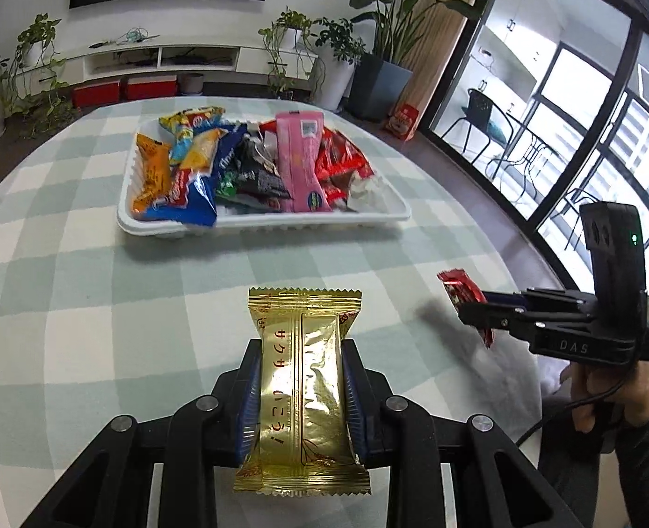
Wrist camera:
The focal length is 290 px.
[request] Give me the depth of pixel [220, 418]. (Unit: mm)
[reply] 77 millimetres.
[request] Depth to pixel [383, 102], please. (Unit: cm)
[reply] 209.6 centimetres.
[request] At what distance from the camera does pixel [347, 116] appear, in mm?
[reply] 2105 millimetres.
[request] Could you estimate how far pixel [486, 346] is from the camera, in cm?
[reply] 24.2 centimetres.
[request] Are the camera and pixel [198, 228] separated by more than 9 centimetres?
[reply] Yes.
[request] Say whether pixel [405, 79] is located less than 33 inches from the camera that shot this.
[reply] No.
